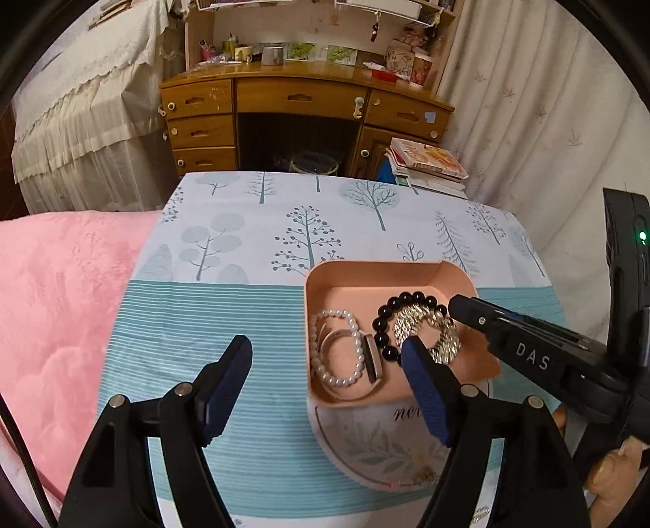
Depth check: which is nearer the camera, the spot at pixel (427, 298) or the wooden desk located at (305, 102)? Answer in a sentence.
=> That would be the spot at pixel (427, 298).
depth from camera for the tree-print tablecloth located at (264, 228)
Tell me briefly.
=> Close to 30.5 cm.
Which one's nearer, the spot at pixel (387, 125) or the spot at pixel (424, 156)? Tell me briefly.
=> The spot at pixel (424, 156).
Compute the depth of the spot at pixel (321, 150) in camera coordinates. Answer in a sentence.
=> The spot at pixel (321, 150) sits about 123.6 cm away.
